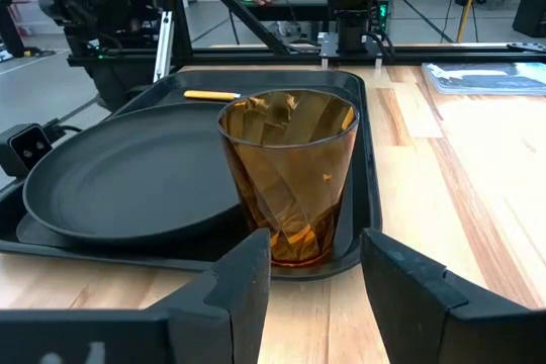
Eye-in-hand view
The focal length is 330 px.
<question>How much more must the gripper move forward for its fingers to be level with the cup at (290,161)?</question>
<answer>Looking down the gripper's axis, the fingertips are behind the cup at (290,161) by 7.9 centimeters.</answer>
